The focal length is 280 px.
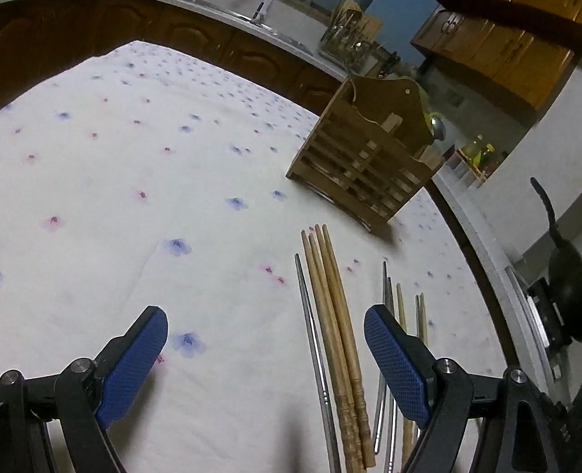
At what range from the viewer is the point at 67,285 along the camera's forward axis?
0.12 metres

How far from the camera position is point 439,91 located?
154.4 cm

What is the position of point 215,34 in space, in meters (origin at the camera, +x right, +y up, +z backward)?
(-0.306, 0.879, -0.969)

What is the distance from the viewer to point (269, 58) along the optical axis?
3.526 ft

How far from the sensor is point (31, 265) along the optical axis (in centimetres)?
11.3

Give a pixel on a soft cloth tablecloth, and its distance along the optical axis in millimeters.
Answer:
(102,214), 165 millimeters

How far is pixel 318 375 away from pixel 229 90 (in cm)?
44.4

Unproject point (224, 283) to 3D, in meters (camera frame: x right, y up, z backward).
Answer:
(-0.046, -0.033, -0.192)

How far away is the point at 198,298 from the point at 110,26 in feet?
4.69

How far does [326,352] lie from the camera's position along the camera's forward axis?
20.1cm

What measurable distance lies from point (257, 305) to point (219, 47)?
123.6 centimetres

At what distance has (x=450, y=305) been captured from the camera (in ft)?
1.20

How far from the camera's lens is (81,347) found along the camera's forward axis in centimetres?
10.9

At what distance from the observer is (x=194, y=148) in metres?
0.27

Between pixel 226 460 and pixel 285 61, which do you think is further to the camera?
pixel 285 61

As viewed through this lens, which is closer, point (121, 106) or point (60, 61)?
point (121, 106)

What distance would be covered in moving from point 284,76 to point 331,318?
1.21 m

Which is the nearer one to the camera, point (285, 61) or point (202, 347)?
point (202, 347)
